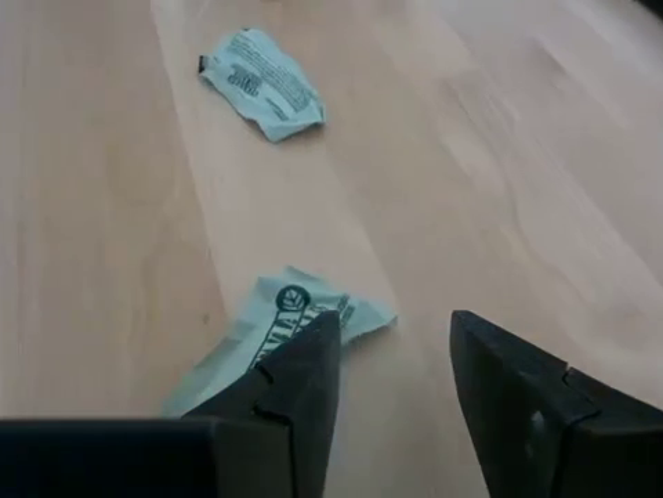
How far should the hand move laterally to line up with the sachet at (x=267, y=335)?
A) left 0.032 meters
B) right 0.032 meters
A
